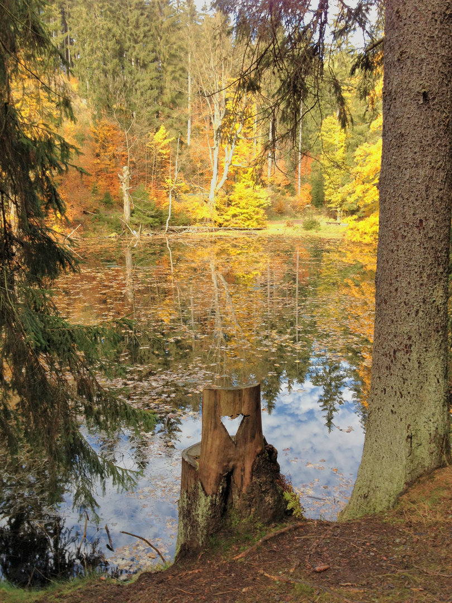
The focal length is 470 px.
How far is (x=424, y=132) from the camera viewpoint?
297 centimetres

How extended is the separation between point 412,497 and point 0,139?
4.04 m

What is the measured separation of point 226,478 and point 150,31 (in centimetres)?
4681

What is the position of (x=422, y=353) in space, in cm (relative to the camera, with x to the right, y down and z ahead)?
(127, 34, 303)

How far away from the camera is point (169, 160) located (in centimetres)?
3272

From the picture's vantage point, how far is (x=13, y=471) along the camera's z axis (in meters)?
5.33

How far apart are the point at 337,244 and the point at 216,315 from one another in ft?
57.3

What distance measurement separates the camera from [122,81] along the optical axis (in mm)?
33625

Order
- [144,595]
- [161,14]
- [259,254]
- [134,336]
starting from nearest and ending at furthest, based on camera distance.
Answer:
[144,595] → [134,336] → [259,254] → [161,14]

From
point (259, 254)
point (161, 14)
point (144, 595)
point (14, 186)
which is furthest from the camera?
point (161, 14)

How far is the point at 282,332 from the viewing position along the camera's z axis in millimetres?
10164

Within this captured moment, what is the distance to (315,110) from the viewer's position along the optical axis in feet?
18.1

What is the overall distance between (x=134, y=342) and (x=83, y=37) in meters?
34.9

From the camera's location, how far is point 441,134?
298cm

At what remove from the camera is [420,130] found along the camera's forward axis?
2.98 m

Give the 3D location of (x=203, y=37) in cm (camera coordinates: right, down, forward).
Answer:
(-130, -1557, 2764)

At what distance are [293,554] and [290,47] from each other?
4752 millimetres

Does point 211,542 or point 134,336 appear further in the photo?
point 134,336

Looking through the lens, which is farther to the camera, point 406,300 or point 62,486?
point 62,486

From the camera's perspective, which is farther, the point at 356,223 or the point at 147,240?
the point at 147,240

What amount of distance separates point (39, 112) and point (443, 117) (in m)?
3.59

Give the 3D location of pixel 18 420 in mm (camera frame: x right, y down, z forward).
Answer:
(-1936, 1104, 4359)

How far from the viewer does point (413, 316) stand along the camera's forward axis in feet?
9.98
